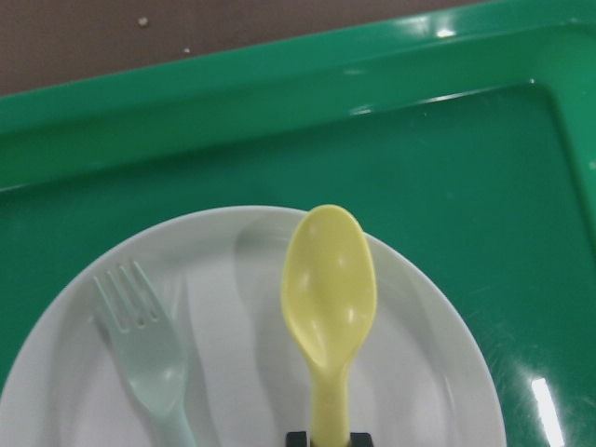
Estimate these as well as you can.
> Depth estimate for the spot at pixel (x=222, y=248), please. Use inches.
7.3 inches
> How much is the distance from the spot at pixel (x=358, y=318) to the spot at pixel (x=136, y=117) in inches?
4.4 inches
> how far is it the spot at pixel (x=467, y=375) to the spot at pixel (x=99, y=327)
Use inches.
5.8 inches
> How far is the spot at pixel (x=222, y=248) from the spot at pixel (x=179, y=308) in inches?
1.2 inches
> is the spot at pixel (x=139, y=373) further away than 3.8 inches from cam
yes
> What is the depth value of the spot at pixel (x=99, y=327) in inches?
7.1 inches
